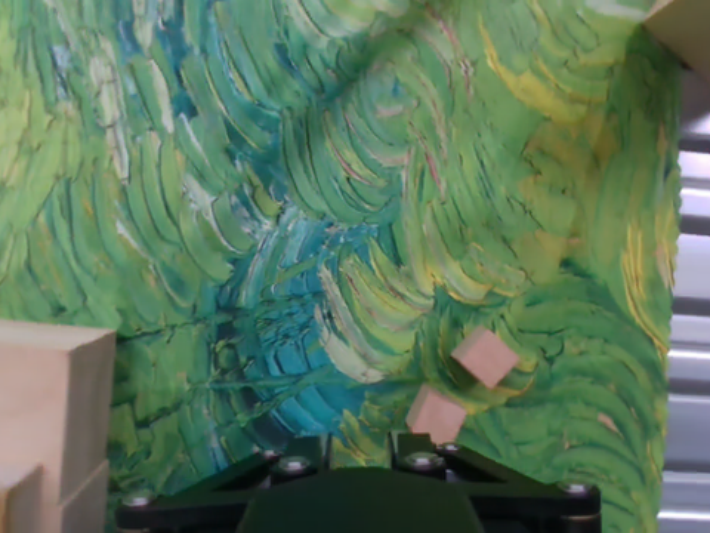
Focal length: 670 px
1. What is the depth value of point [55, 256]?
Around 30.7 centimeters.
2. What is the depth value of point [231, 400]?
Around 31.4 centimeters.
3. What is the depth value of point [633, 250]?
Around 32.3 centimeters.
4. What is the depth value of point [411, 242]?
Around 31.5 centimeters.
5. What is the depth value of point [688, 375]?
Around 32.9 centimeters.
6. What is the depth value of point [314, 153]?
Around 31.2 centimeters.
